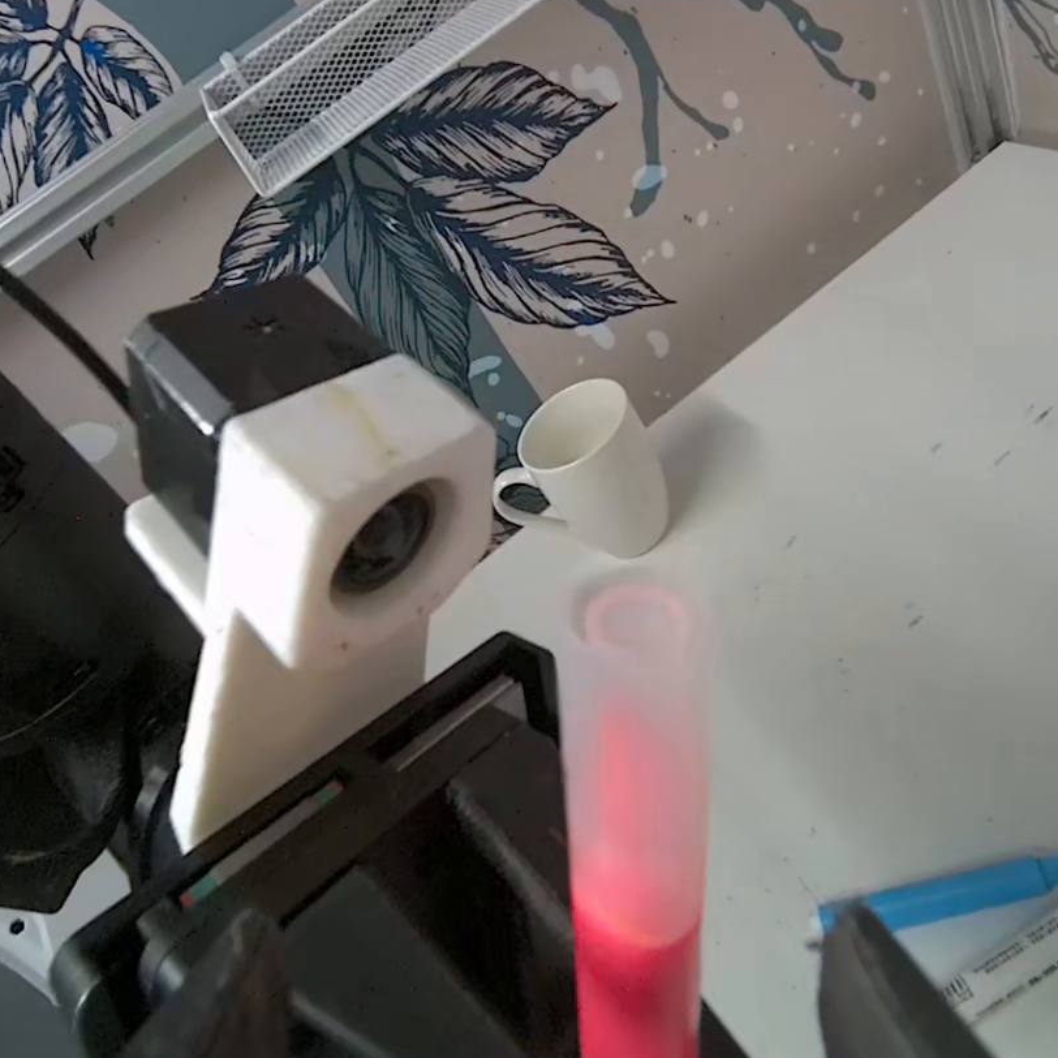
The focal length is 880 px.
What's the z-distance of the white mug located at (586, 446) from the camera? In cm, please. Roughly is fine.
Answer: 61 centimetres.
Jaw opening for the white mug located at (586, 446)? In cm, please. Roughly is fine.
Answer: Roughly 10 centimetres.
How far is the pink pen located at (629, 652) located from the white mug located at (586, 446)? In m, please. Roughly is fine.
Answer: About 0.53 metres.
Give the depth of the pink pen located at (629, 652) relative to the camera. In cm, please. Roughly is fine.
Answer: Approximately 8 centimetres.
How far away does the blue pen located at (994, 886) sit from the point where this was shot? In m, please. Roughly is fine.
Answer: Its depth is about 0.37 metres.
